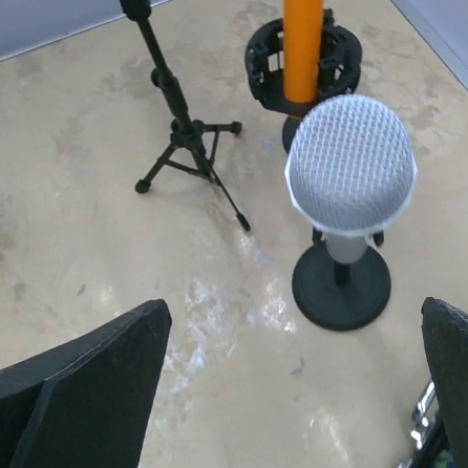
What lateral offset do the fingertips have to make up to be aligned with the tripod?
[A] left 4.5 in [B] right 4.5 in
A
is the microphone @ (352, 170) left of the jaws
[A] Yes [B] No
B
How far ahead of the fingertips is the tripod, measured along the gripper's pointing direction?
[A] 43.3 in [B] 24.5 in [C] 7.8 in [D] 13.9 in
D
